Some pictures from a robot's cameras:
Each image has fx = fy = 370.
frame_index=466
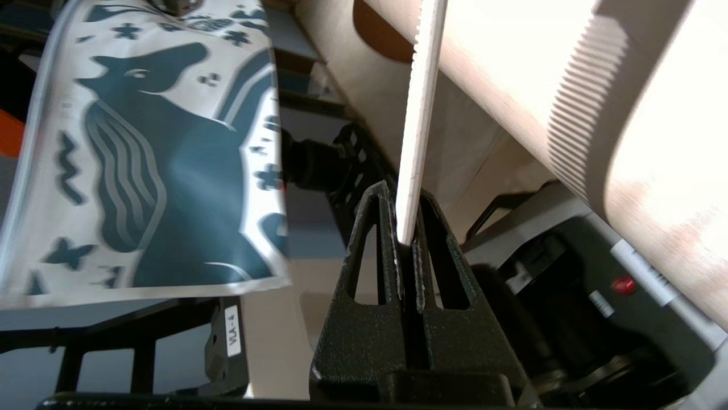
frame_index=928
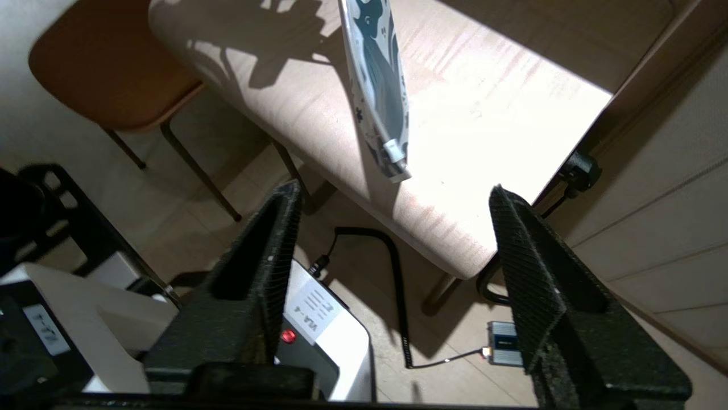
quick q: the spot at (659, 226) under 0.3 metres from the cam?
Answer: No
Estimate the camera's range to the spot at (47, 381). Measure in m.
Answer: Around 0.213 metres.
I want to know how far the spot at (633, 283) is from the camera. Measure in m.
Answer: That's 0.882 metres.
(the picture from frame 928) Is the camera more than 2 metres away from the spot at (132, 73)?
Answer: No
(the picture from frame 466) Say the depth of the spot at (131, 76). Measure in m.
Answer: Looks like 0.184 metres.
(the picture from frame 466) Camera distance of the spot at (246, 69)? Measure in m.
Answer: 0.195 metres, roughly.
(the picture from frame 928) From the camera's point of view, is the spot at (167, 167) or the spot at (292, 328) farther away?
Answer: the spot at (167, 167)
